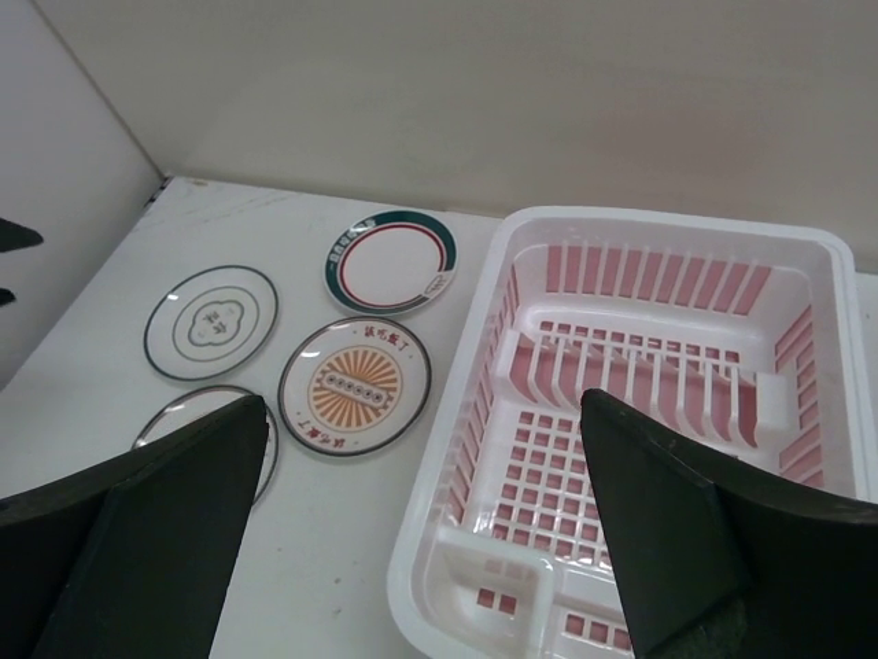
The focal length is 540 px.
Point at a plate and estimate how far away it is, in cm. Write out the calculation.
Position in the image: (354, 383)
Endpoints: (279, 386), (430, 386)
Span in the image = 430 − 279 = 151 px
Physical span ≈ 17.6 cm
Depth = focal length × physical span / span in the image = 540 × 17.6 / 151 = 62.9 cm
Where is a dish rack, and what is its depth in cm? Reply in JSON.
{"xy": [718, 323], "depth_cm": 59.0}
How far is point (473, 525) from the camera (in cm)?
50.2
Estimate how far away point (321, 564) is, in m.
0.522
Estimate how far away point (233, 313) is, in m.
0.709
